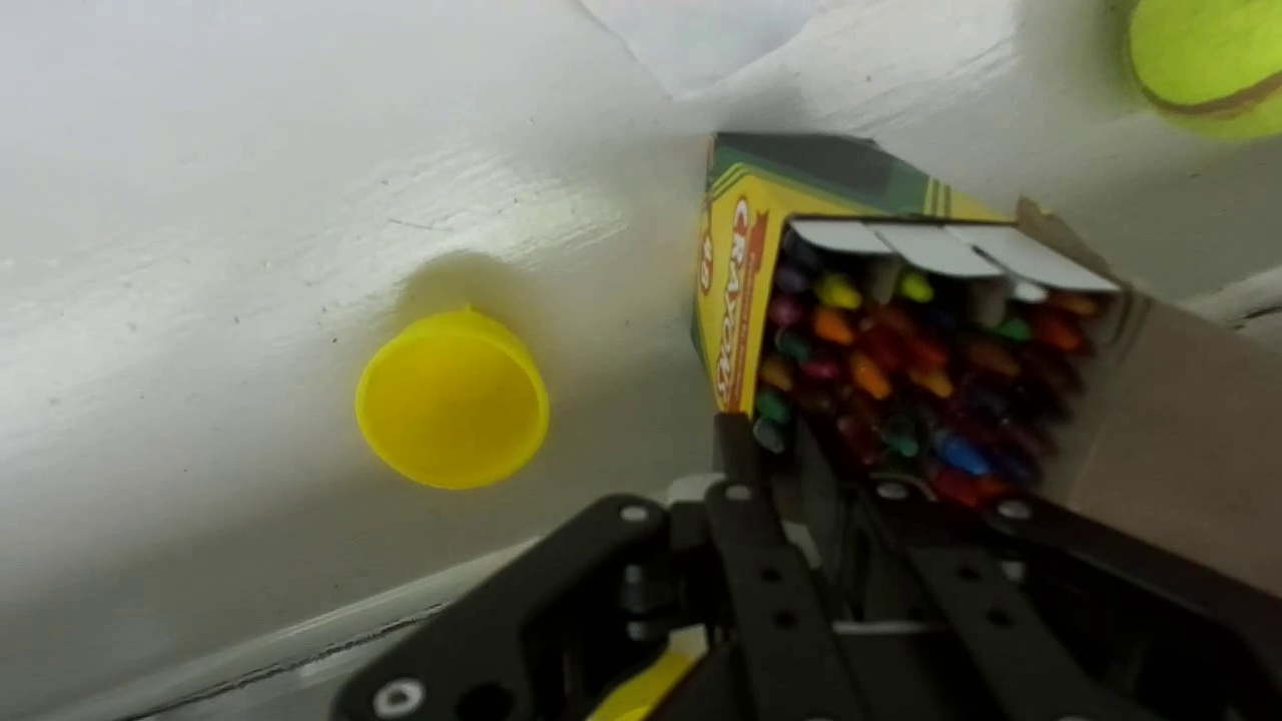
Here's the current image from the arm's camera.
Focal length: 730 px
Input: If the yellow cup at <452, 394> were picked up and set down at the tennis ball, which way would it have moved across the image: left or right?
Output: Right
Input: Tell me whether the yellow cup is left or right of the white paper at <692, 38> in the image.
Output: Left
Input: If someone slid the white paper at <692, 38> over to the yellow cup, would it travel up or down in the frame?
Output: Down
Input: Which way across the photo must the yellow cup be dragged so that it reaches the box at <1164, 467>? Answer right or left.
Output: Right
